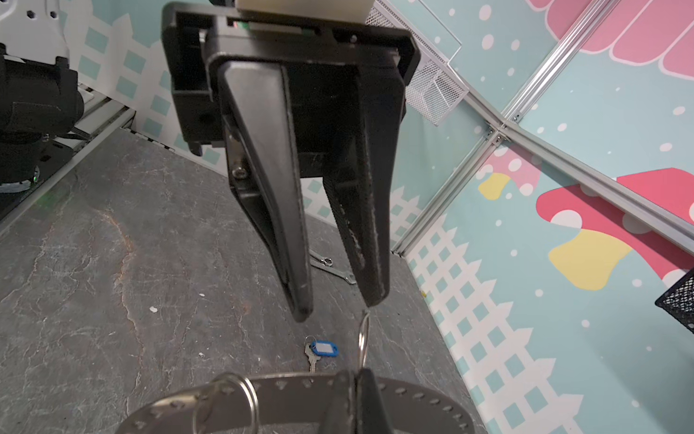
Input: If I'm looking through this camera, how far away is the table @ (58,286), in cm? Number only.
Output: 32.5
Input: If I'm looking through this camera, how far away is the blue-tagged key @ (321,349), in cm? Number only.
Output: 45.7
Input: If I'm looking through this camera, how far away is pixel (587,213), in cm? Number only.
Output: 58.0
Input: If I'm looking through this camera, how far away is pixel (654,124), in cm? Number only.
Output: 54.1
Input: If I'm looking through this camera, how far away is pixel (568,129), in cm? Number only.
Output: 66.9
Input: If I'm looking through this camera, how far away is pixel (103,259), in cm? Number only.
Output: 37.2
